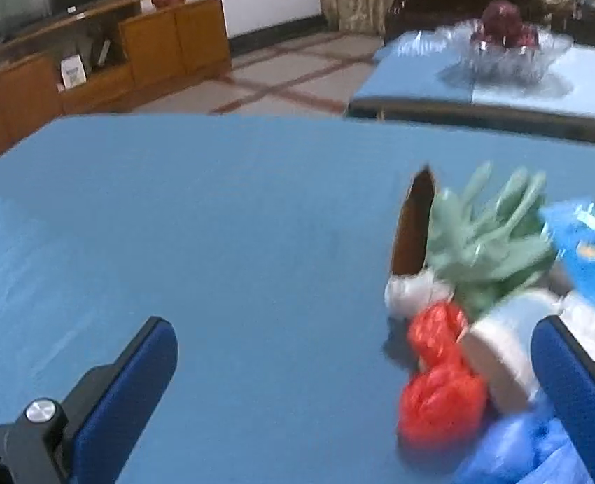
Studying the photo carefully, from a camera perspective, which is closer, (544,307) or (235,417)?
(544,307)

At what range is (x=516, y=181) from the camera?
0.956 feet

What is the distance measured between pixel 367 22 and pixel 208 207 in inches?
139.85

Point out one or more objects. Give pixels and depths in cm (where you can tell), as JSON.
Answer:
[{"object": "glass fruit bowl", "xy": [507, 53]}, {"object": "red bag", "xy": [437, 389], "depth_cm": 22.1}, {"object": "green rubber glove", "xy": [486, 228], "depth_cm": 27.9}, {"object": "blue table", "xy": [143, 249], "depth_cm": 44.9}, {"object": "blue tube", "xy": [591, 256], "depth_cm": 24.8}]

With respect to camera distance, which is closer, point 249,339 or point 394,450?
point 394,450

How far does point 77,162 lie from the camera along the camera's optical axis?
2.241ft

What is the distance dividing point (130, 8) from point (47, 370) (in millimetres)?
2924

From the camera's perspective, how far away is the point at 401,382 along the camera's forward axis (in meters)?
0.278

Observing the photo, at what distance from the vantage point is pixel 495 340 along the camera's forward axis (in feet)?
0.708

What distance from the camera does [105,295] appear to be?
0.396 meters

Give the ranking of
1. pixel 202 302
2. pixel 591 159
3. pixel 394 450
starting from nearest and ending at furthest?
pixel 394 450 < pixel 202 302 < pixel 591 159

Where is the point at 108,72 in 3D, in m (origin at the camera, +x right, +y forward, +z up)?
(-1.260, 2.448, 1.051)

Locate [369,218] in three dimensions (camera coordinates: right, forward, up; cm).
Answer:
(7.3, 43.4, 2.4)

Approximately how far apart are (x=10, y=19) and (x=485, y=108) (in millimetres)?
2728

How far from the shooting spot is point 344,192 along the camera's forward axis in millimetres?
479

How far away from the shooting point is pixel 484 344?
21.9cm

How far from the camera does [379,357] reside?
299mm

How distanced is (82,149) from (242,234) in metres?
0.481
